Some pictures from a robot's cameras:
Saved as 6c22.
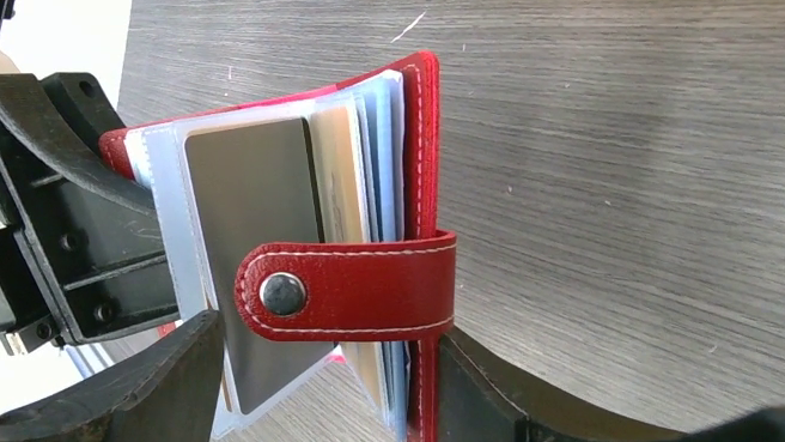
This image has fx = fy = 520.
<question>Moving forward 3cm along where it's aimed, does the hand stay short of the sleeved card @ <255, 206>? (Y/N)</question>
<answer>N.</answer>
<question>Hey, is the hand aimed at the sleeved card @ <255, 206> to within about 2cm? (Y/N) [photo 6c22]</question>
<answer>N.</answer>
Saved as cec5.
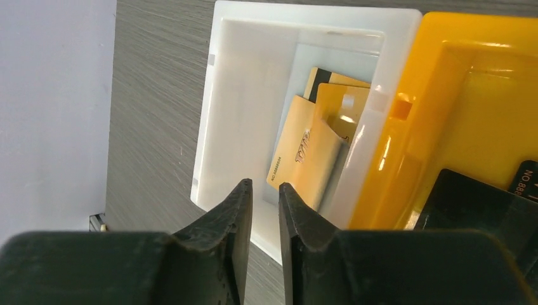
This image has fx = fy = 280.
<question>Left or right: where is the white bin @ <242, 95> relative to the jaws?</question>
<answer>Left.</answer>
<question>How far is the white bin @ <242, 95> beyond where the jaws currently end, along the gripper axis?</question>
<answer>~7.5cm.</answer>
